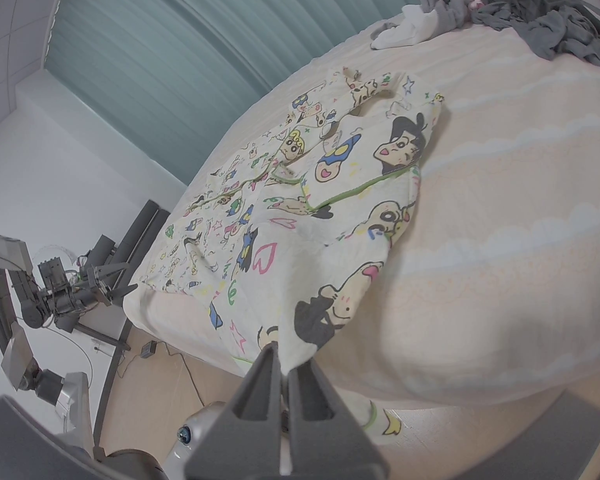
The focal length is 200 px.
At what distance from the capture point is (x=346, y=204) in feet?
0.516

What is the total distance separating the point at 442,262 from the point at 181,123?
7.522 ft

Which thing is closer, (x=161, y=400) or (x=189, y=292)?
(x=189, y=292)

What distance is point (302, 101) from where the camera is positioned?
1.273 ft

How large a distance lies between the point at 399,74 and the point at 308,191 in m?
0.201

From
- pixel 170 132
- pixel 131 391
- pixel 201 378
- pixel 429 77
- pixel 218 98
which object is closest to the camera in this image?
pixel 429 77

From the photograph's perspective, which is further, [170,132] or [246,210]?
[170,132]

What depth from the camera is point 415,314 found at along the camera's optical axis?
0.100 metres

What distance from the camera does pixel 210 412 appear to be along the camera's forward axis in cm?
32.9

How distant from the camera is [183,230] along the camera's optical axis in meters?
0.440

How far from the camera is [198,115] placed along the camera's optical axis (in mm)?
1572

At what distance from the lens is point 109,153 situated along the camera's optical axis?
61.15 inches

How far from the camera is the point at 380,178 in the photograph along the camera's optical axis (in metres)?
0.150

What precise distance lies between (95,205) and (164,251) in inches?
82.29

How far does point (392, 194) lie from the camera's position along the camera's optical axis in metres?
0.134

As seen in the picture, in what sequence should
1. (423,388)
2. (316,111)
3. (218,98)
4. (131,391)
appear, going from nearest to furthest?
1. (423,388)
2. (316,111)
3. (131,391)
4. (218,98)

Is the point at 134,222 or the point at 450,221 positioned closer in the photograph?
the point at 450,221

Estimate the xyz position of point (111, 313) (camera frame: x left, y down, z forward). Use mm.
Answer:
(1995, 801, 1532)

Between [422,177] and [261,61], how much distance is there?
65.95 inches

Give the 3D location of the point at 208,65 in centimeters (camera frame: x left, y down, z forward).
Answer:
(69.6, -139.8, 118.8)

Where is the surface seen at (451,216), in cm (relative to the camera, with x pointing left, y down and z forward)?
(-9.6, -1.5, 11.1)

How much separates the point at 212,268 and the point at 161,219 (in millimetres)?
2304

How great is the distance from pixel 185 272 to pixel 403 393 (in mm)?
330
